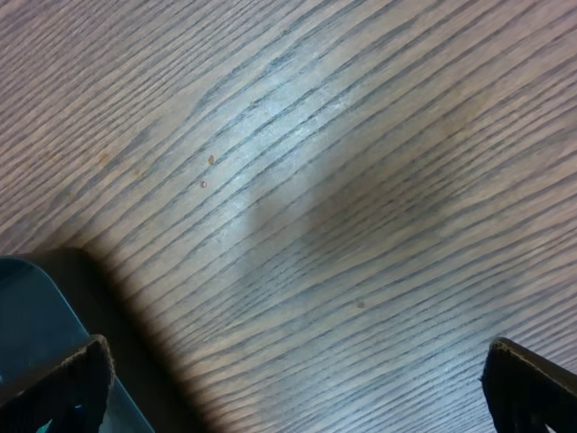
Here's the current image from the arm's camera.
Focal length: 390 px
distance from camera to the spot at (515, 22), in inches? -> approximately 7.2 inches
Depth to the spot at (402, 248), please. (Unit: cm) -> approximately 20.9 centimetres
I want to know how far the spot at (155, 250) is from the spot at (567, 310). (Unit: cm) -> approximately 23.0 centimetres
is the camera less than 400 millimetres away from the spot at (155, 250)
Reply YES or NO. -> YES
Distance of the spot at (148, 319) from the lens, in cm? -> approximately 23.3 centimetres
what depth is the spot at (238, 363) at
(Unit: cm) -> approximately 23.2 centimetres
